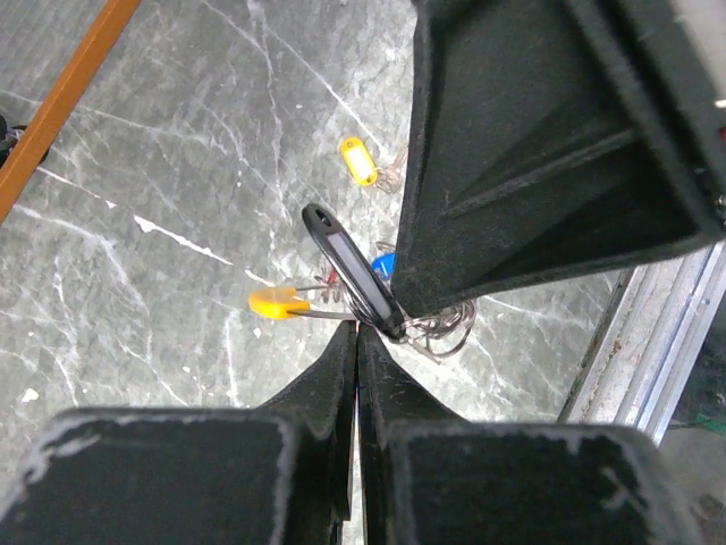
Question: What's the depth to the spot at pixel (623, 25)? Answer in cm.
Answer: 6.1cm.

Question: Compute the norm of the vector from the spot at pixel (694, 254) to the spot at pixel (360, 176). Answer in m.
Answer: 0.336m.

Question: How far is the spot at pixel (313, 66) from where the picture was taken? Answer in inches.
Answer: 16.7in.

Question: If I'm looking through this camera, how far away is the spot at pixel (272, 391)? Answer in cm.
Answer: 39.6cm.

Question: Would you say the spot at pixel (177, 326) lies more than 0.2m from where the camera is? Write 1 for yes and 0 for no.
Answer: 1

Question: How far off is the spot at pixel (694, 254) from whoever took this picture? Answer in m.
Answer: 0.430m.

